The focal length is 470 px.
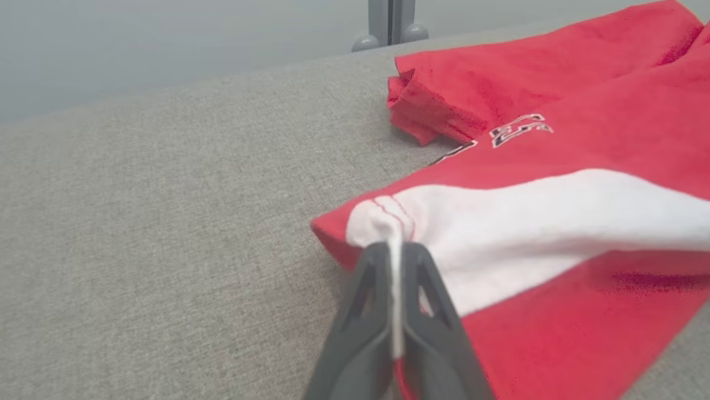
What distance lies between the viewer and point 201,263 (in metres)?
0.175

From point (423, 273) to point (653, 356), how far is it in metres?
0.100

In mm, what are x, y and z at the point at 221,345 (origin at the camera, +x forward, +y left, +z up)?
(150, 42, -46)

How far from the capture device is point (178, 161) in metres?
0.226

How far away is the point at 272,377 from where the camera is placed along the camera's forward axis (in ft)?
0.463

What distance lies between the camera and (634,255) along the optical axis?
5.41 inches

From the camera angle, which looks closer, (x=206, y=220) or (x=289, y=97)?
(x=206, y=220)

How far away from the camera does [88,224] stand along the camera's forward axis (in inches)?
7.67

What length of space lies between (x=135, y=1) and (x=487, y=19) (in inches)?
17.55

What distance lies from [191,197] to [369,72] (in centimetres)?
14.5

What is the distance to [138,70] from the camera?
1.736 ft

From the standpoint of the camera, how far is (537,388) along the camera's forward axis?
0.127 metres

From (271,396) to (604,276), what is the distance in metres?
0.111

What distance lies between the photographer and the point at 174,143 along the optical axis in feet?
0.787

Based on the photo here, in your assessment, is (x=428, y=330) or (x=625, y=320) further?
(x=625, y=320)

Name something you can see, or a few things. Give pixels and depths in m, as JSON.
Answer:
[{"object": "red shorts", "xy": [653, 96], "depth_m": 0.185}]

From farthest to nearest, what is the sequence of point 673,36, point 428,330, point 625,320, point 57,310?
point 673,36, point 57,310, point 625,320, point 428,330

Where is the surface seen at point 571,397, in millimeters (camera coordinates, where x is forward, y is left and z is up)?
(127, -63, -57)
